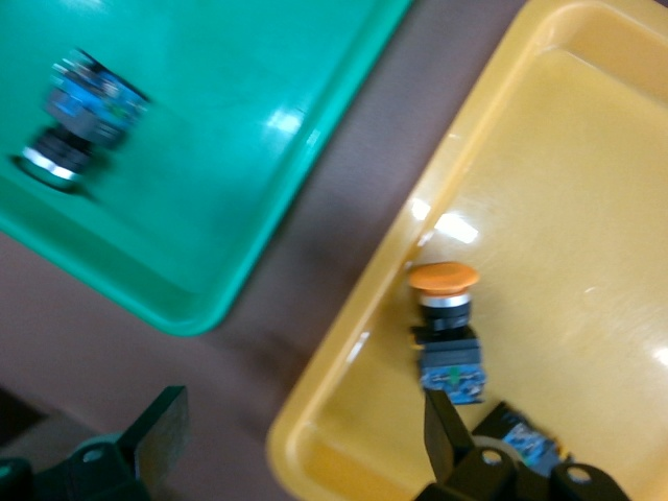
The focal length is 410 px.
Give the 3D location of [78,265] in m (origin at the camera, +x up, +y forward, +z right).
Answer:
(-0.008, 0.245, -0.158)

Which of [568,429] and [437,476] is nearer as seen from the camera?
[437,476]

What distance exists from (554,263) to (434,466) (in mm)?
165

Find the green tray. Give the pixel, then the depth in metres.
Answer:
(261, 158), 0.249 metres

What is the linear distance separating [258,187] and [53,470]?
0.177 metres

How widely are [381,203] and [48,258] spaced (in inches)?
8.11

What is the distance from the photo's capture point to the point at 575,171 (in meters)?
0.237

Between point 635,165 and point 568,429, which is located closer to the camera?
point 635,165

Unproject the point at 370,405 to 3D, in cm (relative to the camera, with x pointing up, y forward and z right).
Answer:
(-10.1, 26.5, 2.2)

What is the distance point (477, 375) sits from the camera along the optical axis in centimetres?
22.9

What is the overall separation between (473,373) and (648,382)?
11.9 centimetres

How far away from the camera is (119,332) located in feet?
0.887

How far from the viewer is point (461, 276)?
0.226 metres

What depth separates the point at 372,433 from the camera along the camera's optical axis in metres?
0.268

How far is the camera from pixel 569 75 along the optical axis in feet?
0.757

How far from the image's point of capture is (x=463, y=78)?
234mm

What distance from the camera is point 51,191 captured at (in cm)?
26.1

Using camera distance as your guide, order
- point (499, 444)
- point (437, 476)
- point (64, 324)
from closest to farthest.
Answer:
1. point (437, 476)
2. point (499, 444)
3. point (64, 324)
